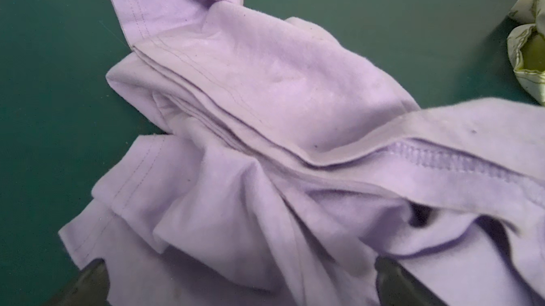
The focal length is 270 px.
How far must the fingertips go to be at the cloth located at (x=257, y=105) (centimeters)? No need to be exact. Roughly 9 centimeters
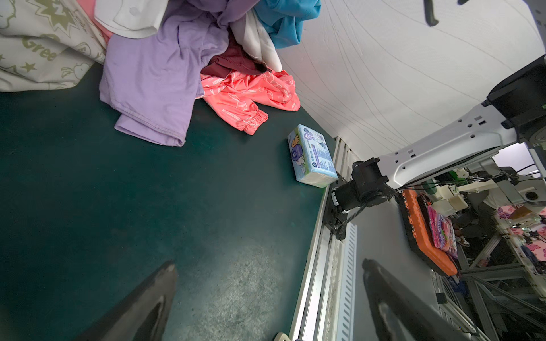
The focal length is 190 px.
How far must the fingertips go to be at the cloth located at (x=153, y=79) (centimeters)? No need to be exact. Roughly 33 centimeters
